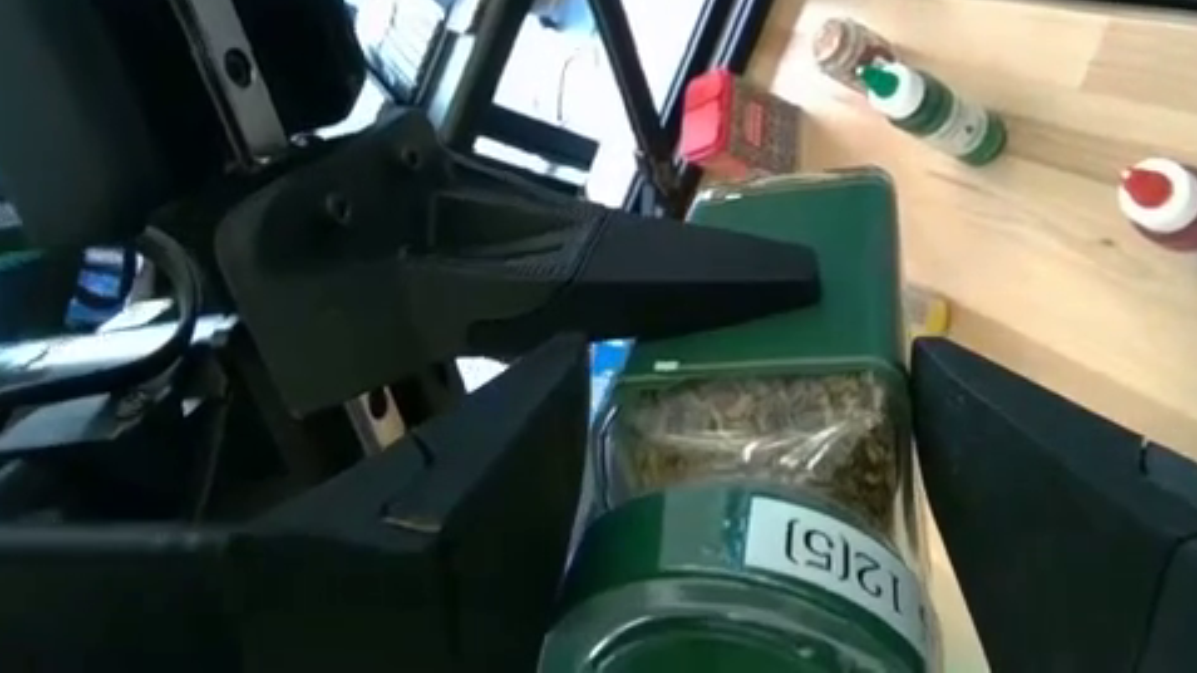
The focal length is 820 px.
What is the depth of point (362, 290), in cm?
11.5
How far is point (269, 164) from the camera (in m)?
0.126
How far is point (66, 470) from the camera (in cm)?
12.0
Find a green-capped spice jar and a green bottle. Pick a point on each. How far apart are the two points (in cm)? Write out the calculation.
Green-capped spice jar: at (728, 576), depth ≈ 7.9 cm
Green bottle: at (919, 104), depth ≈ 44.6 cm
Difference in the image plane ≈ 16.6 cm
Depth difference = 44.6 - 7.9 = 36.7 cm
Distance = √(difference in the image plane² + depth difference²) = √(16.6² + 36.7²) = 40.3 cm
